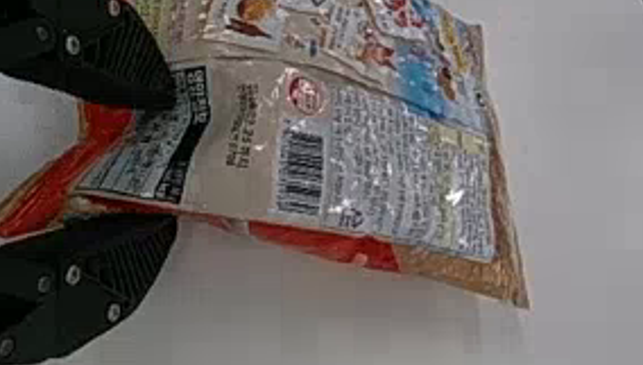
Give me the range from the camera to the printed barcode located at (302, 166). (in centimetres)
18.5 cm.

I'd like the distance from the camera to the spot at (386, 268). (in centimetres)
21.1 cm.

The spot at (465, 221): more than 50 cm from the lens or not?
No.

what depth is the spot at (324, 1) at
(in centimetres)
22.6 cm.

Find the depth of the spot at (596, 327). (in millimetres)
276 mm.

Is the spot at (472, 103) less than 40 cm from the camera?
Yes.

